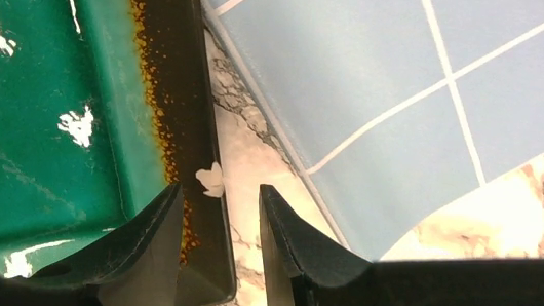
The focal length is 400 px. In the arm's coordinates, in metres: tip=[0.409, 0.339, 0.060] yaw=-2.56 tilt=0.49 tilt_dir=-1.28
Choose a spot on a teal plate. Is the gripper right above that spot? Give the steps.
Teal plate: at (60, 98)
Spot straight below the gripper: (213, 166)
Error right in the image ≈ -0.059 m
Error up in the image ≈ 0.032 m
Image right, in the arm's axes = (cos(yaw), sin(yaw)) = (cos(-2.56), sin(-2.56)) = (-0.836, -0.549)
Image up, in the arm's axes = (-sin(yaw), cos(yaw)) = (0.549, -0.836)
Move = error right × image right + error up × image up = -0.059 × (-0.836, -0.549) + 0.032 × (0.549, -0.836) = (0.067, 0.006) m
Target = tip + move = (0.409, 0.339) + (0.067, 0.006) = (0.476, 0.345) m
Distance to move = √(0.067² + 0.006²) = 0.067 m
Lined up (within 0.02 m)? 0.067 ≥ 0.02, so no
